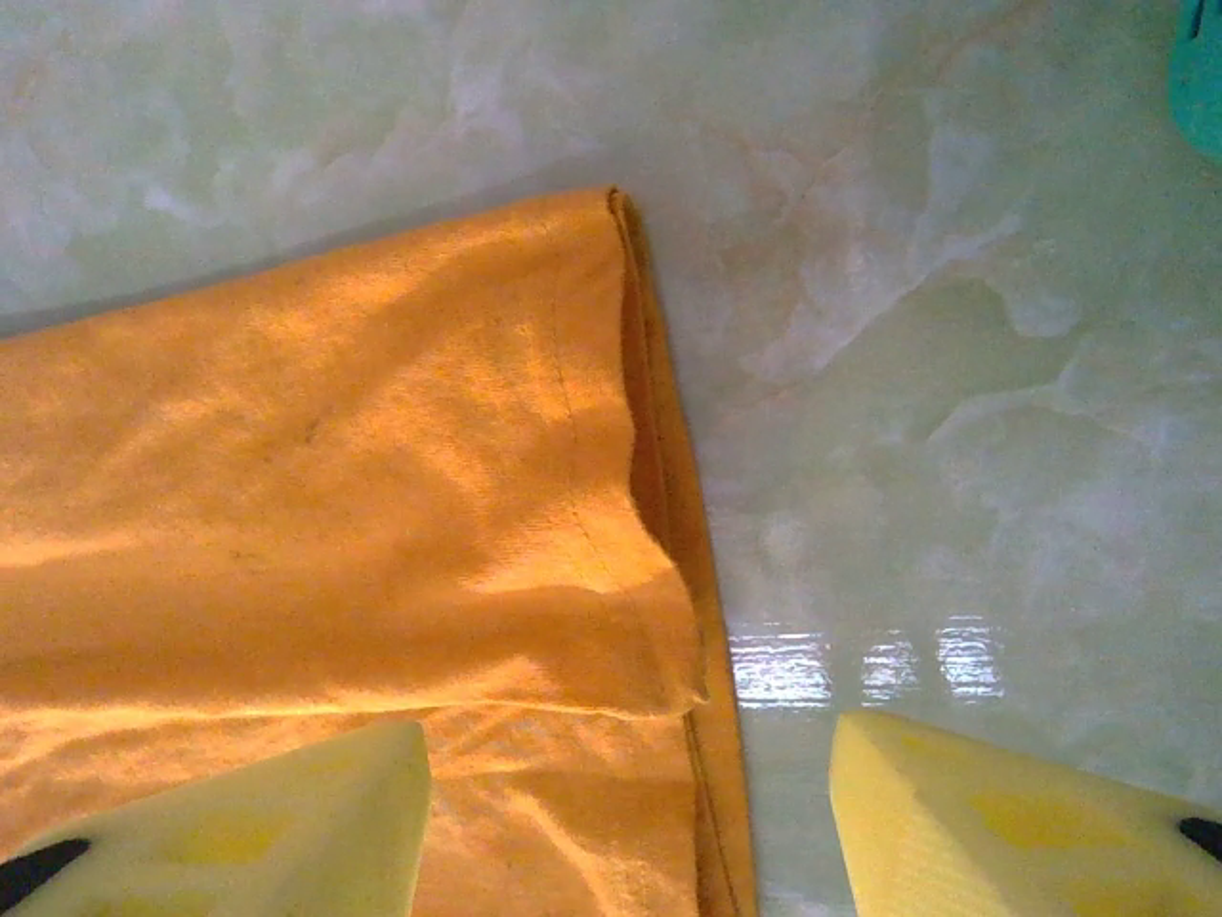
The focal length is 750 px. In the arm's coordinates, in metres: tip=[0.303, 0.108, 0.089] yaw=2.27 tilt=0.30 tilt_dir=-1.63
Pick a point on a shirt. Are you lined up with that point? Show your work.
Shirt: at (323, 480)
Spot straight below the gripper: (701, 550)
Error right in the picture ~ -0.089 m
Error up in the picture ~ 0.014 m
Picture right, in the arm's axes = (cos(yaw), sin(yaw)) = (cos(2.27), sin(2.27)) = (-0.644, 0.765)
Picture up, in the arm's axes = (-sin(yaw), cos(yaw)) = (-0.765, -0.644)
Move = error right * picture right + error up * picture up = -0.089 * (-0.644, 0.765) + 0.014 * (-0.765, -0.644) = (0.047, -0.077) m
Goal = tip + move = (0.303, 0.108) + (0.047, -0.077) = (0.350, 0.031) m
Distance to move = sqrt(0.047**2 + (-0.077)**2) = 0.090 m
Lined up (within 0.02 m)? 0.090 >= 0.02, so no
